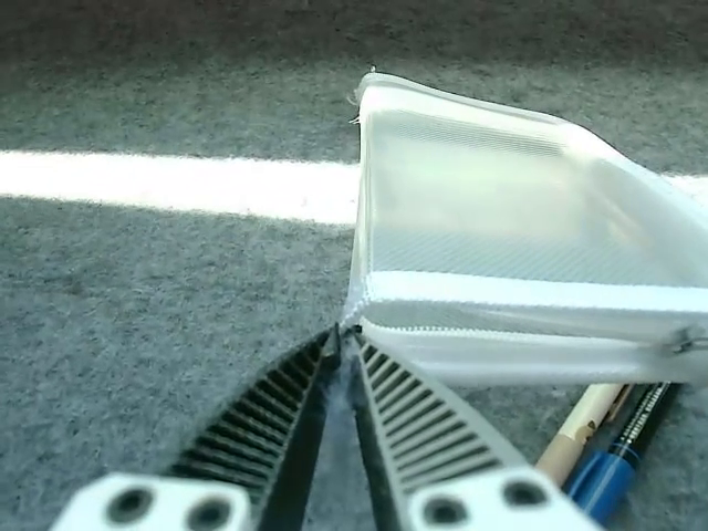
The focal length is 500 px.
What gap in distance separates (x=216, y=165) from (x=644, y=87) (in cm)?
31.6

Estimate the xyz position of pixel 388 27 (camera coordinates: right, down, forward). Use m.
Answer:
(0.028, -0.191, 0.406)

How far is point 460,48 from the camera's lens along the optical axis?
1.292 ft

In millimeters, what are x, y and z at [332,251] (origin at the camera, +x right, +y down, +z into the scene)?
(-11, -6, 259)

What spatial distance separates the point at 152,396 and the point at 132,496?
14.3 centimetres

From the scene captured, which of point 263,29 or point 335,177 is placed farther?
point 263,29

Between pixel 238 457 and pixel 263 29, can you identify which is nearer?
pixel 238 457

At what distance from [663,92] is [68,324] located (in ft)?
1.361

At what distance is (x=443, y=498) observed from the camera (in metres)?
0.075

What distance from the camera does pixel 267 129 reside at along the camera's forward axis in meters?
0.318

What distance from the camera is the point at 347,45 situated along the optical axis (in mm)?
387

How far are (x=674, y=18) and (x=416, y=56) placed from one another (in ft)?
0.811

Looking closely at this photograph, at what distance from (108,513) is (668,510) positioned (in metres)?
0.207

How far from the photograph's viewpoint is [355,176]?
11.64 inches

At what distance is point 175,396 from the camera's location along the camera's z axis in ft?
0.680

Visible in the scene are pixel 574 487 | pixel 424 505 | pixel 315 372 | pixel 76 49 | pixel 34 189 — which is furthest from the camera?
pixel 76 49

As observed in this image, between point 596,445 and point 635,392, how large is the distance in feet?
0.102

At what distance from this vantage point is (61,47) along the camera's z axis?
363 millimetres

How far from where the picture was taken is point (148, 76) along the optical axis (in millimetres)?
345

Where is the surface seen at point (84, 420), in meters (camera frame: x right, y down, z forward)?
(-0.107, 0.063, 0.199)

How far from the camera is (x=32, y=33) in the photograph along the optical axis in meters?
0.373

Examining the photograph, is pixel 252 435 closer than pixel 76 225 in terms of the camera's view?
Yes

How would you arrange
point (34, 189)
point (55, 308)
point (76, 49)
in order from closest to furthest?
point (55, 308)
point (34, 189)
point (76, 49)
